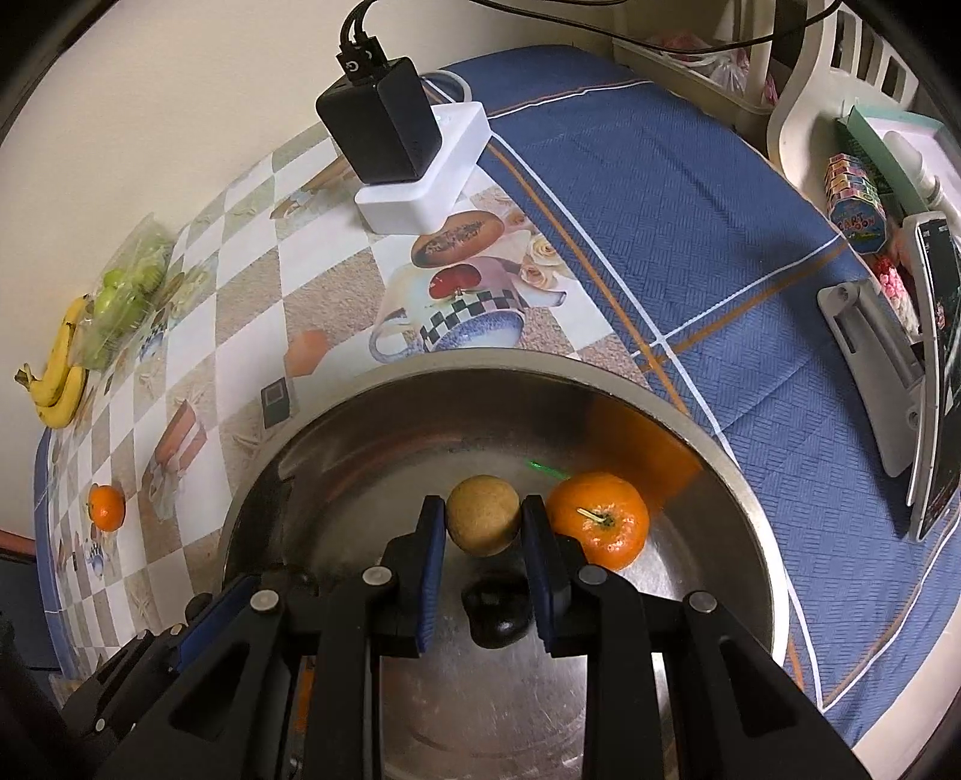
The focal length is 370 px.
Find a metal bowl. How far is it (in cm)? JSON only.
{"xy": [345, 483], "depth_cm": 15.2}
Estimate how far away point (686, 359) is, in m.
0.143
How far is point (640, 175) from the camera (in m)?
0.176
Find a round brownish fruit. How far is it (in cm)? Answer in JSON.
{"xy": [482, 504], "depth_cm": 11.1}
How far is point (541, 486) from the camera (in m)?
0.140
